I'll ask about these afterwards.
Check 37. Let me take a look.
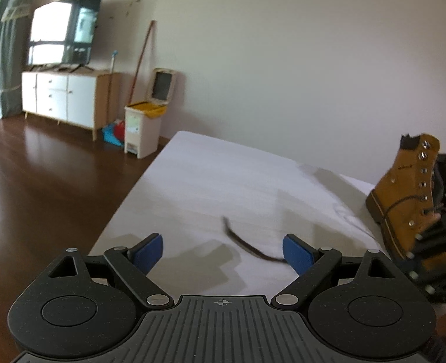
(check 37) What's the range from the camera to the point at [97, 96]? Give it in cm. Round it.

Around 141cm

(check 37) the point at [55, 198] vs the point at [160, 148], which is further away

The point at [160, 148]

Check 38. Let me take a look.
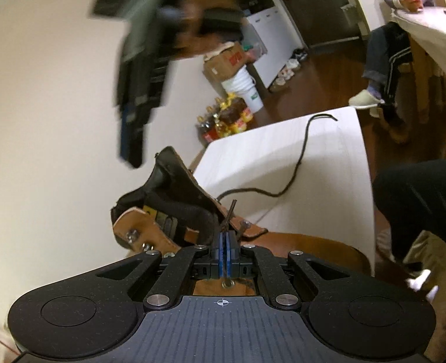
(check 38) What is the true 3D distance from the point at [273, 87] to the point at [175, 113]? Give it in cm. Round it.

Around 120cm

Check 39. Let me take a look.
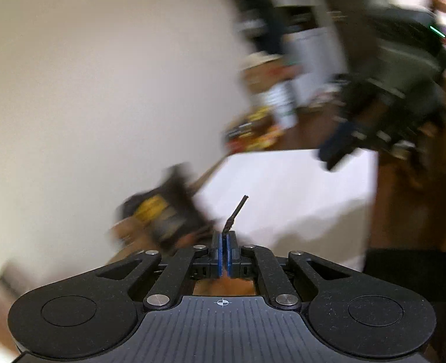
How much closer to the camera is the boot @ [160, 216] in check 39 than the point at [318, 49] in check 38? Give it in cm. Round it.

246cm

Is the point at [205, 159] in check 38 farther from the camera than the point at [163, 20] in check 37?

No

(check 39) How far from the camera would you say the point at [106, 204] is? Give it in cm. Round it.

Around 139cm

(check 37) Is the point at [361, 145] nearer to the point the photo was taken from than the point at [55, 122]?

Yes

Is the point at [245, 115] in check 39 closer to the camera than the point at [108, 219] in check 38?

No

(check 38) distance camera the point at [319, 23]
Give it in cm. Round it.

Around 249cm

